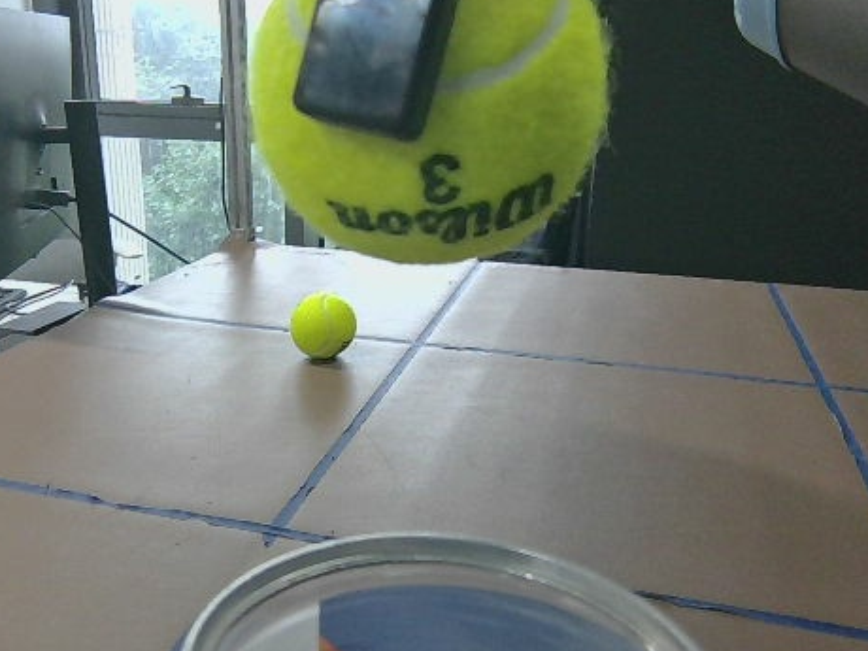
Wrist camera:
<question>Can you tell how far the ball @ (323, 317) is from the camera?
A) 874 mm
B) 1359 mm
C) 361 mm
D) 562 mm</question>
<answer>A) 874 mm</answer>
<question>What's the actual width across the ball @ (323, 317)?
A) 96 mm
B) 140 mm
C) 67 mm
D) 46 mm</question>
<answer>C) 67 mm</answer>
